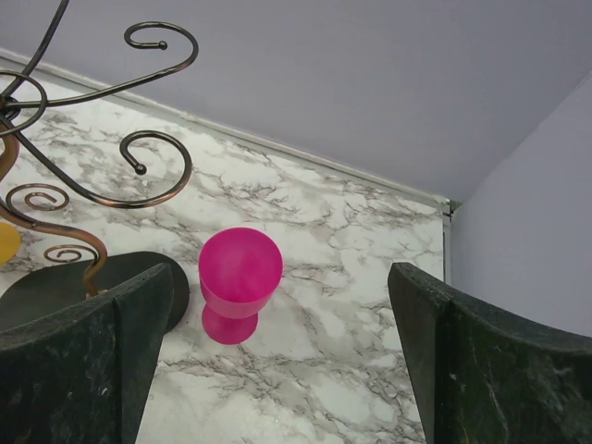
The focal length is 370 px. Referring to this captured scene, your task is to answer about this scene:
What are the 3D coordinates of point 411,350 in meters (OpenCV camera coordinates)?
(0.039, 0.043, 0.124)

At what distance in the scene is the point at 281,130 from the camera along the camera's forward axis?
67.4 centimetres

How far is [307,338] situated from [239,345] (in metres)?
0.094

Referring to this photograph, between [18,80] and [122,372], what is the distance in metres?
0.213

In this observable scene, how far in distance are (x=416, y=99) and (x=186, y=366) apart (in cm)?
50.6

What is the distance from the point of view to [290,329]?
502 mm

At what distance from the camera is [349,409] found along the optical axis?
0.463 m

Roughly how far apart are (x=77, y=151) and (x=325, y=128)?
41.3 cm

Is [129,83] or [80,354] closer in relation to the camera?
[80,354]

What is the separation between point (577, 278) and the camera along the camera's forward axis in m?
0.408

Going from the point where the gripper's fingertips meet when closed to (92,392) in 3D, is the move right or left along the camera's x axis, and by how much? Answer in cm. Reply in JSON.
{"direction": "left", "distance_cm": 4.3}

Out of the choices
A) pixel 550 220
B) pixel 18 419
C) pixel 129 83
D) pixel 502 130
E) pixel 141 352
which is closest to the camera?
pixel 18 419

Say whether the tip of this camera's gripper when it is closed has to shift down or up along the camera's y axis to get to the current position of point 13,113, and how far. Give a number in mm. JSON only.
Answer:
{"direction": "up", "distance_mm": 83}

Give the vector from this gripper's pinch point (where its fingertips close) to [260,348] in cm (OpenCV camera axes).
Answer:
(-4.3, 14.6, 33.1)

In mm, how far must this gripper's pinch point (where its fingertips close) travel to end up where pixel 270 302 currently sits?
380

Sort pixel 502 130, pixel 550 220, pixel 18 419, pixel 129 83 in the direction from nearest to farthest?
1. pixel 18 419
2. pixel 129 83
3. pixel 550 220
4. pixel 502 130

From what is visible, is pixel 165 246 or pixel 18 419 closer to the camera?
pixel 18 419

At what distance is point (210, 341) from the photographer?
1.541 feet

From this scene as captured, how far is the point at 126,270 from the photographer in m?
0.476

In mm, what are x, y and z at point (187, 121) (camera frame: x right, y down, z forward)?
(-204, -188, 671)

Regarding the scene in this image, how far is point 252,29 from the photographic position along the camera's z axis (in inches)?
21.05

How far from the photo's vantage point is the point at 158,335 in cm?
13.0

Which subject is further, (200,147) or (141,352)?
(200,147)

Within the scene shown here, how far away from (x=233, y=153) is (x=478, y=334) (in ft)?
2.008

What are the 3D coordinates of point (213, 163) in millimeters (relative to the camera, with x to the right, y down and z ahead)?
(-146, -104, 630)

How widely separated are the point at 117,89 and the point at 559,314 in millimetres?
493

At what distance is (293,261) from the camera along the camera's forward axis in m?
0.561
